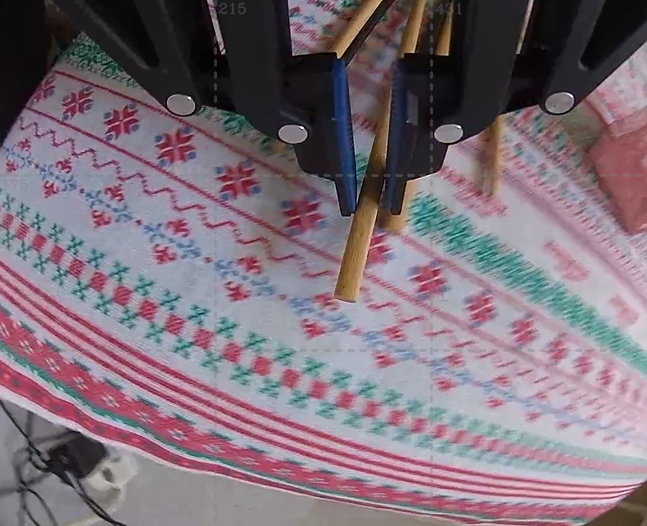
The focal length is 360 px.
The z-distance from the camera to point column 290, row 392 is twelve centimetres.
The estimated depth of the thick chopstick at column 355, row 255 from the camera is eleven centimetres.
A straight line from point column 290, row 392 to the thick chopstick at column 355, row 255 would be five centimetres long.
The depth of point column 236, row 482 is thirty-four centimetres.
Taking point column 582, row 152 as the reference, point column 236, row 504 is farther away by sixteen centimetres.
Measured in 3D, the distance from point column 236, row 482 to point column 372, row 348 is thirty-three centimetres.
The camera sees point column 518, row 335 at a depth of fourteen centimetres.
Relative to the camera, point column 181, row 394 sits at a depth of eleven centimetres.
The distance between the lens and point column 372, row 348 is thirteen centimetres.
